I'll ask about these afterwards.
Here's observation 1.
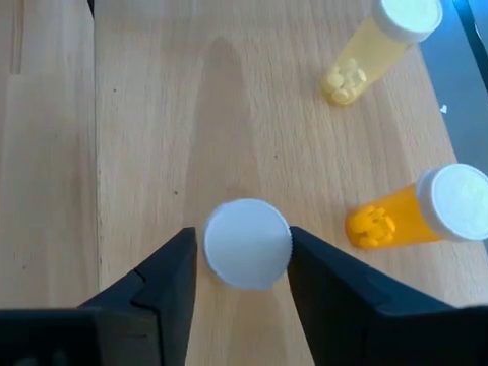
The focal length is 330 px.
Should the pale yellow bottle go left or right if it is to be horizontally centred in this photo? left
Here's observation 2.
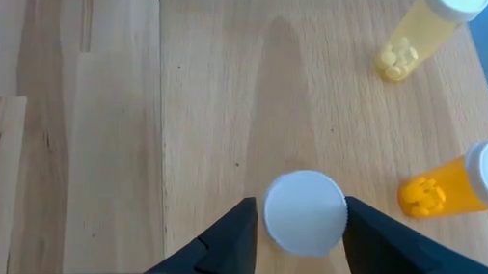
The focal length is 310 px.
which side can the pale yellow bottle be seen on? right
